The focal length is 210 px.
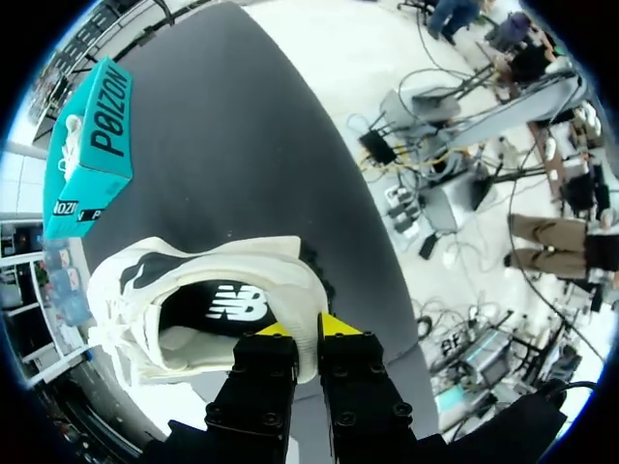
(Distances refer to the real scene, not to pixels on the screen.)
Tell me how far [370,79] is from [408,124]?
57.5 cm

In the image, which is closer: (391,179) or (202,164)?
(202,164)

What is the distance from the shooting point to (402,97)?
0.722 metres

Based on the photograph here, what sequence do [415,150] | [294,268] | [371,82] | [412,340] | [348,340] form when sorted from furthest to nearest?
[371,82], [415,150], [412,340], [294,268], [348,340]

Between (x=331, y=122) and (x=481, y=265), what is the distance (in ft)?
5.079

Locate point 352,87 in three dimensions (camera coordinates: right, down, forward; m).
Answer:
(0.273, -0.961, 1.036)

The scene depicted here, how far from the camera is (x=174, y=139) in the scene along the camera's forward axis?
302 millimetres

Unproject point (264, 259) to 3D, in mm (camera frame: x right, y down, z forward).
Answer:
(-26, 13, 116)

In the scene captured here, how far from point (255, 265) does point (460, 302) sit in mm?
1592

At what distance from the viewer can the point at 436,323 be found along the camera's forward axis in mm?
1132

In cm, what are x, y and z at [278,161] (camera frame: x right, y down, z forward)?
(-5.2, -12.2, 31.4)

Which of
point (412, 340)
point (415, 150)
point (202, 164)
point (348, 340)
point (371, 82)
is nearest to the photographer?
point (348, 340)

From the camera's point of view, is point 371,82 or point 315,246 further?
point 371,82

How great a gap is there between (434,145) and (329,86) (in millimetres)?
735

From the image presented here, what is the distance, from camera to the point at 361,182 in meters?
0.321

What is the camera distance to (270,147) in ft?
1.024

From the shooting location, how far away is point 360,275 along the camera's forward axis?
12.89 inches

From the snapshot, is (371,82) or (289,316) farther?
(371,82)

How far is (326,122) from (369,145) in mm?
736

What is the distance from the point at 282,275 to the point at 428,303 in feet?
4.412

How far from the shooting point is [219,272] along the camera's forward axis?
10.5 cm

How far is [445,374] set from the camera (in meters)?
1.066

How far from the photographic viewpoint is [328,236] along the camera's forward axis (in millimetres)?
322
